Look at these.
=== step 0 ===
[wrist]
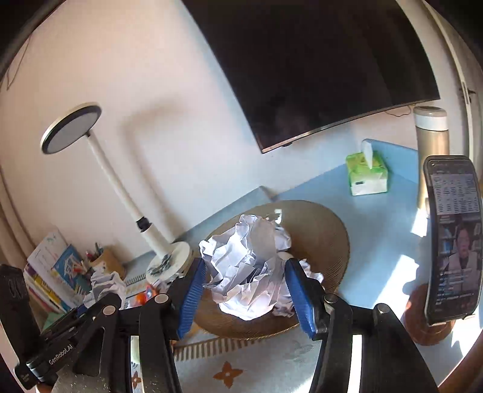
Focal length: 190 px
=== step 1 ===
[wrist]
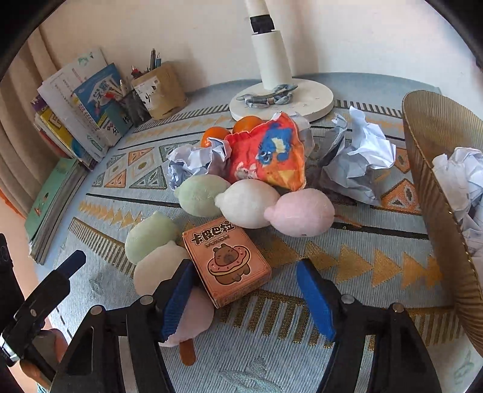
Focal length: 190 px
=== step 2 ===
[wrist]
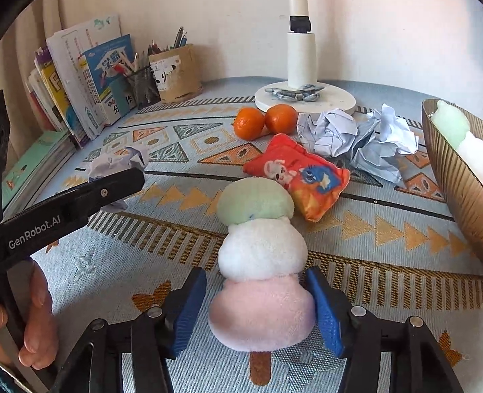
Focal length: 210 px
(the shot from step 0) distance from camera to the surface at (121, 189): 40 cm
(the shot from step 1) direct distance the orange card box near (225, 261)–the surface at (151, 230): 8 cm
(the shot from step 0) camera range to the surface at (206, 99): 41 cm
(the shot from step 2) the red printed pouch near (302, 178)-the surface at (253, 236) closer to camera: the surface at (253, 236)
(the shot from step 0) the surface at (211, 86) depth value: 39 cm
